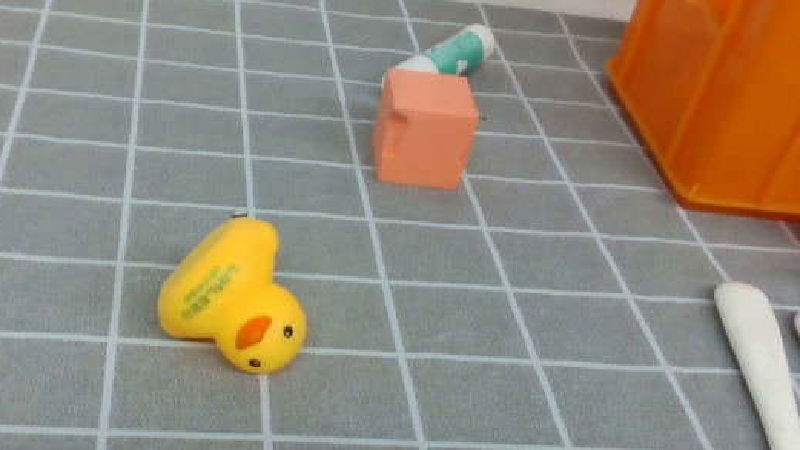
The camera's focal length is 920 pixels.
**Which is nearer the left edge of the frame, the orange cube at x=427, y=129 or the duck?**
The duck

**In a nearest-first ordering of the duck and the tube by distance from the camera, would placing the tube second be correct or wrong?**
Correct

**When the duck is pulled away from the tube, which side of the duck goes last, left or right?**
Right

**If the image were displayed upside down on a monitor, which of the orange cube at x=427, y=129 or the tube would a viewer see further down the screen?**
The tube

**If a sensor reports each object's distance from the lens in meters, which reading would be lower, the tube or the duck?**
The duck

